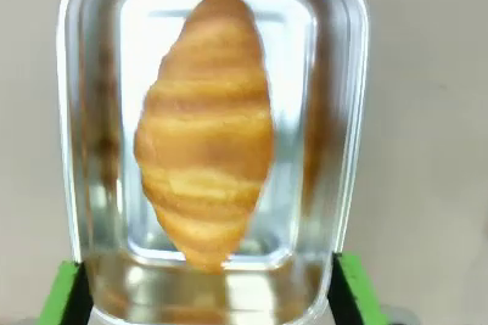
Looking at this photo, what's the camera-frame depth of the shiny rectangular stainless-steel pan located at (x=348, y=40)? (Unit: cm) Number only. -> 17.6
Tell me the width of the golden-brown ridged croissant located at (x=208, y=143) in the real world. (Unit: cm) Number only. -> 6.3
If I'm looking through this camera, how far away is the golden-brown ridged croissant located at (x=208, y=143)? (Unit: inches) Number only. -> 7.5
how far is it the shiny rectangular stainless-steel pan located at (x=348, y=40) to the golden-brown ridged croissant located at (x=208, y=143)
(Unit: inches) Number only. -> 3.0
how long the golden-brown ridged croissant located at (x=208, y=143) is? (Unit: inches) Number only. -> 5.0
